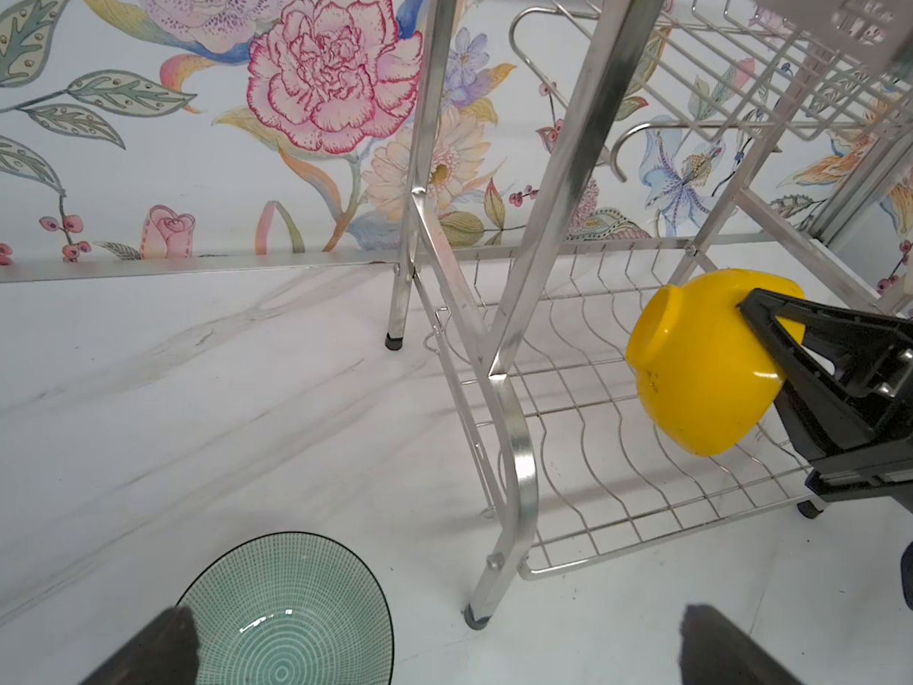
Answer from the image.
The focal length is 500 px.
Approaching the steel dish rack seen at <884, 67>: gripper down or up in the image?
up
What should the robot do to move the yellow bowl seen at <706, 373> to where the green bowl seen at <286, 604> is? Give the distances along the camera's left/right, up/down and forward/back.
232 mm left, 125 mm down, 19 mm forward
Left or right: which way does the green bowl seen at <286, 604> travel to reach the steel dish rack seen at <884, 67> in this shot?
right
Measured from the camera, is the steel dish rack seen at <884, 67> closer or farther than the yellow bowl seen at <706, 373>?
closer
